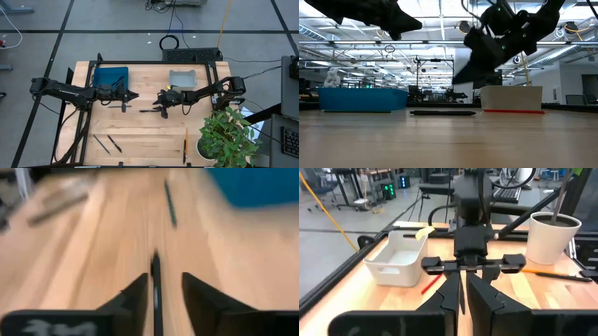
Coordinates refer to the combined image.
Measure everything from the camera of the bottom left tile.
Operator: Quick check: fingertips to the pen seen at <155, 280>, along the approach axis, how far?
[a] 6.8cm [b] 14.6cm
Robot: [a]
